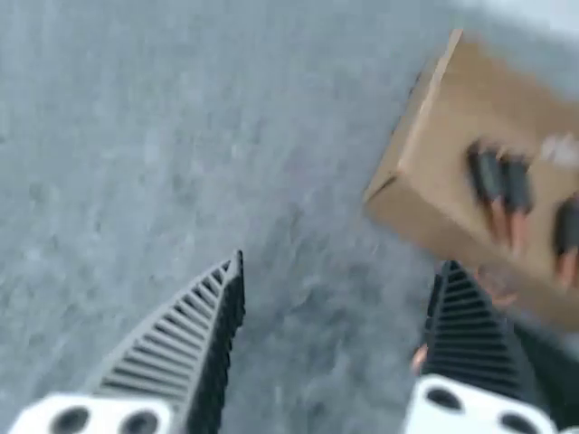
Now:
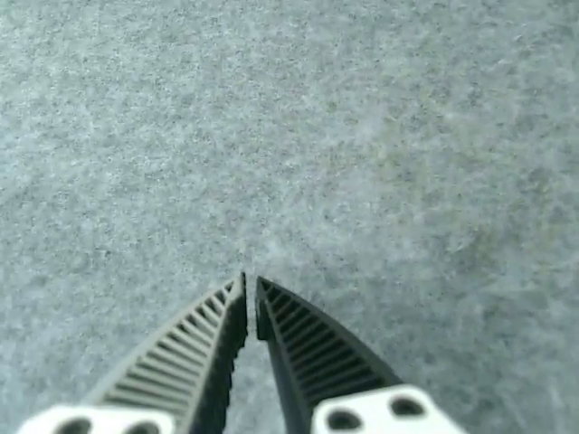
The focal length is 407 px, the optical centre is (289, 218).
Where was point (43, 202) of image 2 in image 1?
out of view
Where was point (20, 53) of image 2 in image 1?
out of view
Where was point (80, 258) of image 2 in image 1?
out of view
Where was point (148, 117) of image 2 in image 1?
out of view
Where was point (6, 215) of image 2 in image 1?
out of view
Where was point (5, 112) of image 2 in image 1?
out of view
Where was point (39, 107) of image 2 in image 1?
out of view
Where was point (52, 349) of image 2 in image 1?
out of view
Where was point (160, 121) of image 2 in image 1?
out of view
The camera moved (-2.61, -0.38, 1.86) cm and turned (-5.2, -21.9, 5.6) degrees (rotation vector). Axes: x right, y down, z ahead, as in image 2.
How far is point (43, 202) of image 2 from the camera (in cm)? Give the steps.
Same point in image 1: out of view, so can't triangulate
Depth: about 21.1 cm
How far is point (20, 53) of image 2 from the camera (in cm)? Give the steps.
Same point in image 1: out of view, so can't triangulate
Depth: about 25.0 cm
